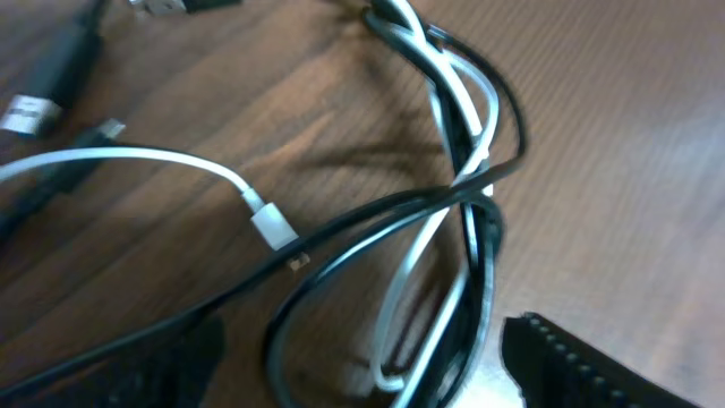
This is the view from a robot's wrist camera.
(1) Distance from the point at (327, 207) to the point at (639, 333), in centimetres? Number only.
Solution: 14.0
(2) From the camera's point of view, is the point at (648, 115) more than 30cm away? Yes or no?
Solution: no
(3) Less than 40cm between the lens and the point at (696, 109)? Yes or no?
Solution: yes
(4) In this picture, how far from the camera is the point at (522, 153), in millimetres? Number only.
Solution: 155
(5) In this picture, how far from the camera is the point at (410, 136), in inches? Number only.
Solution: 5.8
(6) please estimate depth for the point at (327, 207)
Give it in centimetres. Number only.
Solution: 13.3
